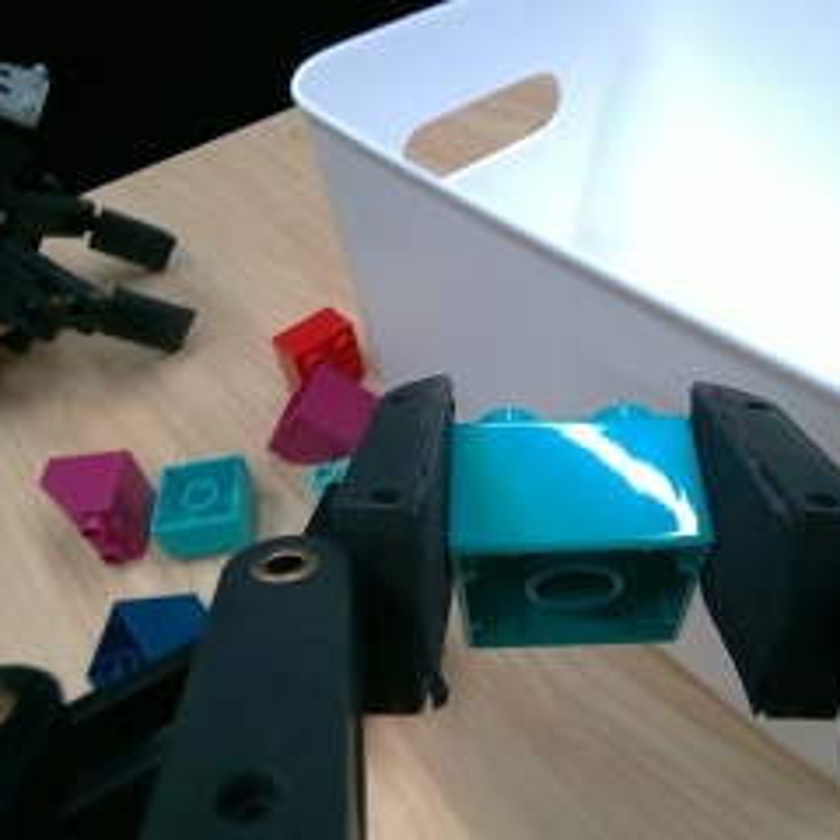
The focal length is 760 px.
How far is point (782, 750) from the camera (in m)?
0.23
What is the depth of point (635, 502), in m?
0.10
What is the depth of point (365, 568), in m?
0.07
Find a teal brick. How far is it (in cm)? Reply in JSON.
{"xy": [575, 526], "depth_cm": 9.4}
